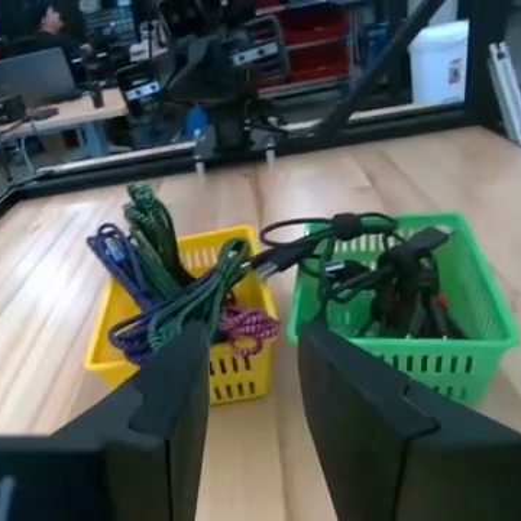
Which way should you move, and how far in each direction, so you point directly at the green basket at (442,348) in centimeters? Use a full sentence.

The lateral and vertical move bringing the gripper in line with the green basket at (442,348) is 10.3 centimetres to the right and 6.3 centimetres down.

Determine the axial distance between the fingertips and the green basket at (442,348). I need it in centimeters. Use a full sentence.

The forward distance from the fingertips along the approach axis to the green basket at (442,348) is 10.9 centimetres.

